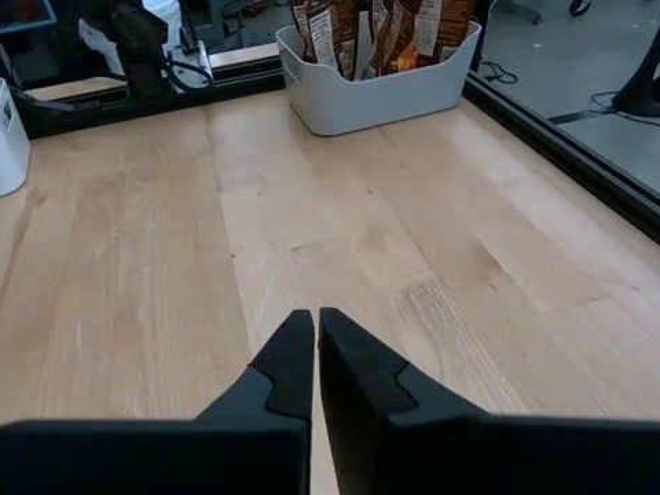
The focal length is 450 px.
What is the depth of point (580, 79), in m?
2.33
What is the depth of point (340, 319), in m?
0.10
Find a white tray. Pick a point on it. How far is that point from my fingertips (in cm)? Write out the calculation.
Where the fingertips would meet: at (314, 325), depth ≈ 10.9 cm
White tray: at (340, 105), depth ≈ 45.4 cm
Ahead = object depth - fingertip depth = 45.4 - 10.9 = 34.5 cm
Right of the fingertips ≈ 6.0 cm
Down from the fingertips ≈ -16.6 cm
Straight-line distance = √(ahead² + right² + down²) = √(34.5² + 6.0² + (-16.6)²) = 38.8 cm
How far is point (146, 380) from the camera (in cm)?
28.3
